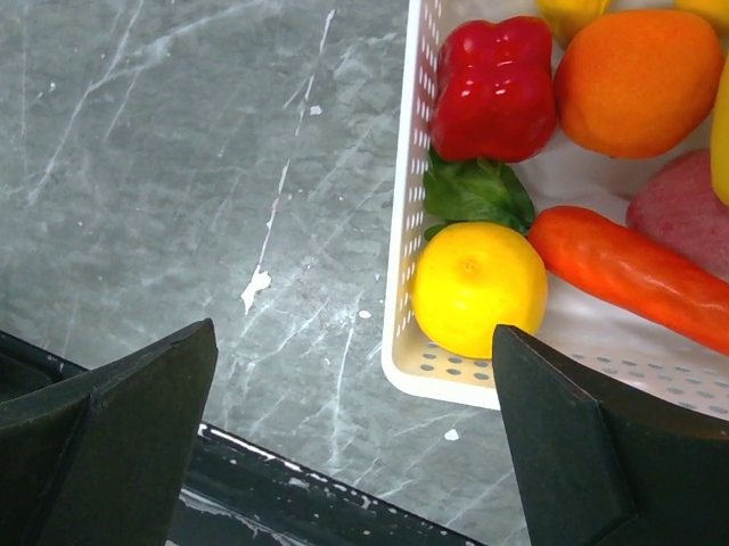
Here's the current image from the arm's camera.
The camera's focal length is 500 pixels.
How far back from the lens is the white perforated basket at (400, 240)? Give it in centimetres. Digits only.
24.7

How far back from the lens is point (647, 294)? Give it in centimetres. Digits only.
24.0

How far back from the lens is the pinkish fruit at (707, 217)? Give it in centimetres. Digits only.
23.2

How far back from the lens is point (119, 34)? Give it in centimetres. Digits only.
34.9

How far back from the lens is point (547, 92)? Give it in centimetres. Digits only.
22.6

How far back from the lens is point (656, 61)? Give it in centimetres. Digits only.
21.7

